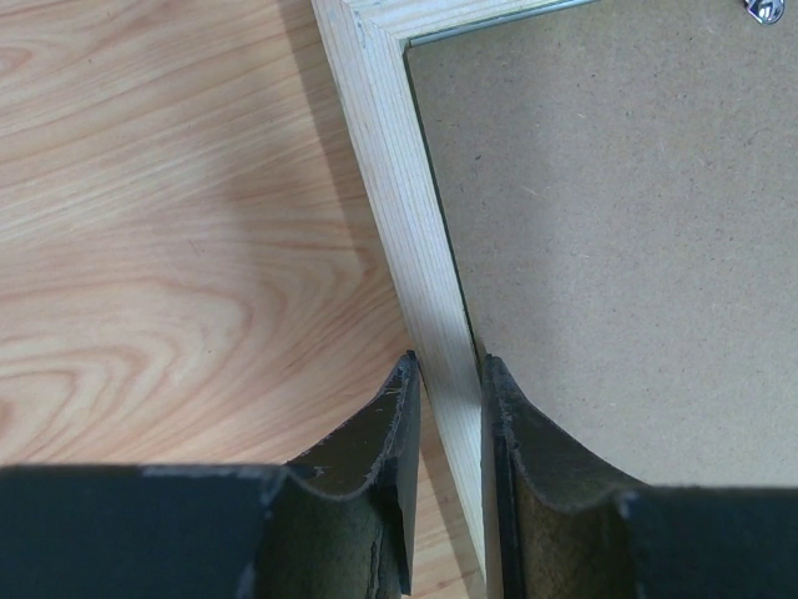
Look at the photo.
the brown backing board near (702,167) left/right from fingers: right by 6.8 centimeters
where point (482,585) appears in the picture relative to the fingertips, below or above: below
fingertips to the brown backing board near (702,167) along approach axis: 4.0 centimeters
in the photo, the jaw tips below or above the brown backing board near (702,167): below
